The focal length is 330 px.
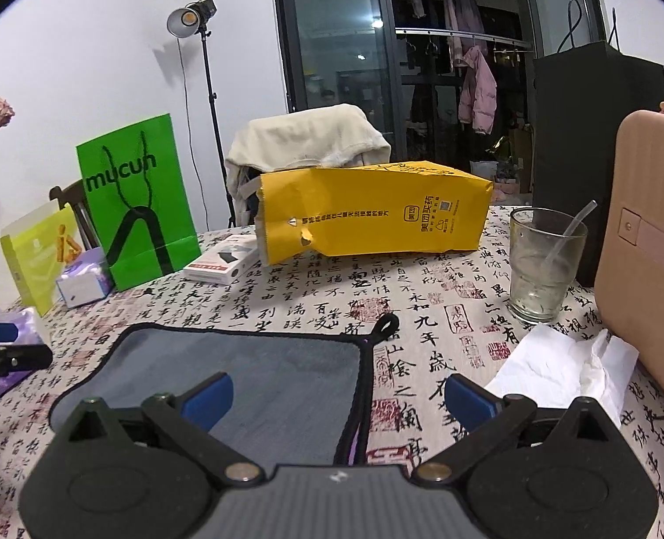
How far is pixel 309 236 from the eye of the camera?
351mm

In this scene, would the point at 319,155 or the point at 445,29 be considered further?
the point at 445,29

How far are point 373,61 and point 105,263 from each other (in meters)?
1.878

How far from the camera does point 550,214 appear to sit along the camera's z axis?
0.967 ft

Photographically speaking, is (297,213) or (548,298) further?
(297,213)

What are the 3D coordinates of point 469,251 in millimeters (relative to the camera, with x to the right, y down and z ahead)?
(203, -30, 454)

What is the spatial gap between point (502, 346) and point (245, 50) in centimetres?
189.7

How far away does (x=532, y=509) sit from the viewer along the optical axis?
35mm

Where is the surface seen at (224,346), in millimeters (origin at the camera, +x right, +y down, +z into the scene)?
(-108, 75, 306)

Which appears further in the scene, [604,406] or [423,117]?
[423,117]

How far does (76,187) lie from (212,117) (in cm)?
92.2

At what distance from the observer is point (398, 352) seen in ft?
0.931

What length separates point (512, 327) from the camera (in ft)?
0.944

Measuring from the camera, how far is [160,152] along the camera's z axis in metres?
0.444

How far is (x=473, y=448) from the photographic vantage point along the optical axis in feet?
0.189

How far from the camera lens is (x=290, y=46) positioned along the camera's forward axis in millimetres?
1597

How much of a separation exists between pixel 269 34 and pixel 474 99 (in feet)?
5.431

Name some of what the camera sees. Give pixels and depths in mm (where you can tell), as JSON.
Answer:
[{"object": "straw", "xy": [575, 221], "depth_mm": 264}, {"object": "towel", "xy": [260, 378], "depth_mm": 261}, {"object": "tan case", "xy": [647, 255]}]
